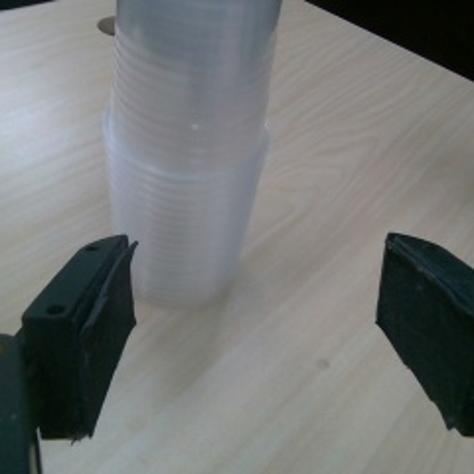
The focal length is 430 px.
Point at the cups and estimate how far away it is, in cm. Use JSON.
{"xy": [192, 149], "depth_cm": 16.1}
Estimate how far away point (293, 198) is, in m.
0.304
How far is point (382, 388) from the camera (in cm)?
22.0
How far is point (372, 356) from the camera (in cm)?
23.1
